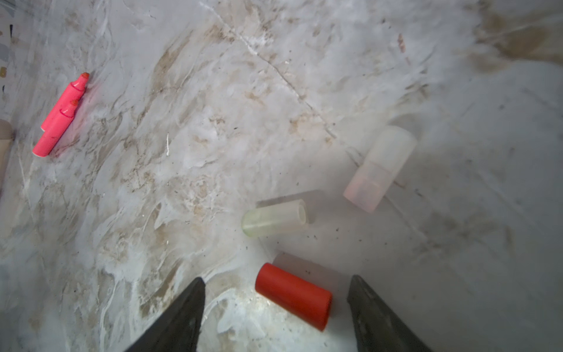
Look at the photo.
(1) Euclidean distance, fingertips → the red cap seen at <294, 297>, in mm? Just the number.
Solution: 9
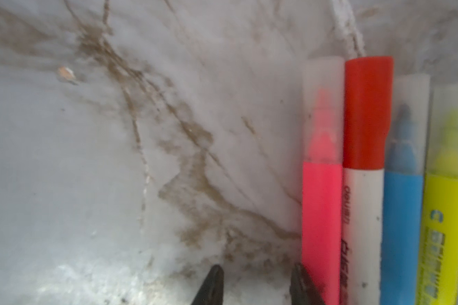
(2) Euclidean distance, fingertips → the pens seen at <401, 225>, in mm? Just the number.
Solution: 60
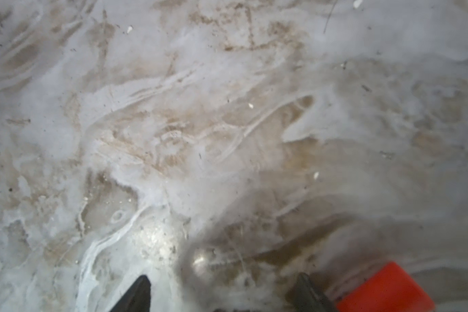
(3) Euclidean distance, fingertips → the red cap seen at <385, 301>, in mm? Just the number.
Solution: 60
